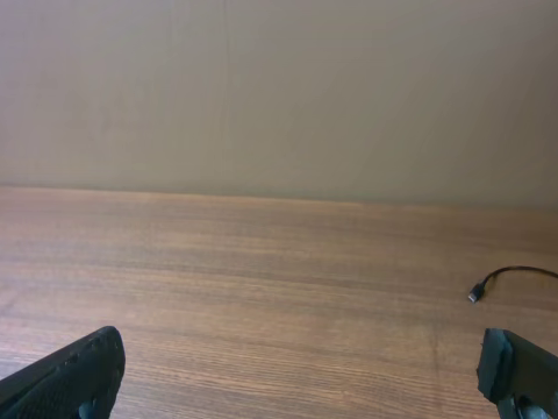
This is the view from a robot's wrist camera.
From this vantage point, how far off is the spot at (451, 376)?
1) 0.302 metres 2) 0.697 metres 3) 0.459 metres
1
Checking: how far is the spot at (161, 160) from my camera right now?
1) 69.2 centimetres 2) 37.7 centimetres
1
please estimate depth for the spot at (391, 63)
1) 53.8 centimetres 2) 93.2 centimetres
1
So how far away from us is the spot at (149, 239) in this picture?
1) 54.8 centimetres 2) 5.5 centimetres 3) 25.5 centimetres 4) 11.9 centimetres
1
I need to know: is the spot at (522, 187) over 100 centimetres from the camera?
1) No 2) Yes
1
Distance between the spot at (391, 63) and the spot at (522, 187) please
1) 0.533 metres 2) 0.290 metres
2
